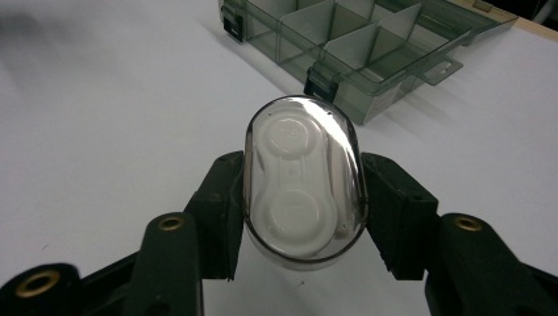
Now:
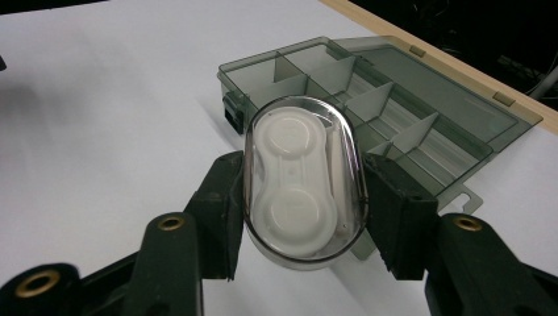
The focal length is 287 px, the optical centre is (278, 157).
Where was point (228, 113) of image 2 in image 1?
[227, 22]
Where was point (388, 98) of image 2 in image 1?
[375, 4]
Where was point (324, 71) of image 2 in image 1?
out of view
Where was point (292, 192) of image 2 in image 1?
moved
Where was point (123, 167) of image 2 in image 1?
[134, 72]
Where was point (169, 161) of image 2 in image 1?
[176, 65]
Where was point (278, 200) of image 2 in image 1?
moved
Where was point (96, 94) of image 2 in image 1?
[97, 18]
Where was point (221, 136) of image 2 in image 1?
[223, 45]
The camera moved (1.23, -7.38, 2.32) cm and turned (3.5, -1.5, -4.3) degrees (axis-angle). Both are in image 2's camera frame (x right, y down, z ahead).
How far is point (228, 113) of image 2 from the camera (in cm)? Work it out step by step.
In image 1: (227, 22)
Lens distortion: small
With the camera's turn undone = (227, 22) rotated by (-3.5, 1.5, 4.3) degrees = (245, 40)
Parallax in y = 40 - 113 = -73 px
Pixels from centre = 40 - 157 = -117 px
Depth = (focal length * move down - pixels from centre * move ahead) / parallax = (287 * (-7.38) - (-117) * 2.32) / (-73) = (-2118.06 - (-271.44)) / (-73) = -1846.62 / (-73) = 25.3 cm
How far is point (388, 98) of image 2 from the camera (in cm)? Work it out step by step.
In image 1: (375, 4)
Lens distortion: small
With the camera's turn undone = (375, 4) rotated by (-3.5, 1.5, 4.3) degrees = (391, 32)
Parallax in y = 32 - 98 = -66 px
Pixels from centre = 32 - 157 = -125 px
Depth = (focal length * move down - pixels from centre * move ahead) / parallax = (287 * (-7.38) - (-125) * 2.32) / (-66) = (-2118.06 - (-290)) / (-66) = -1828.06 / (-66) = 27.7 cm
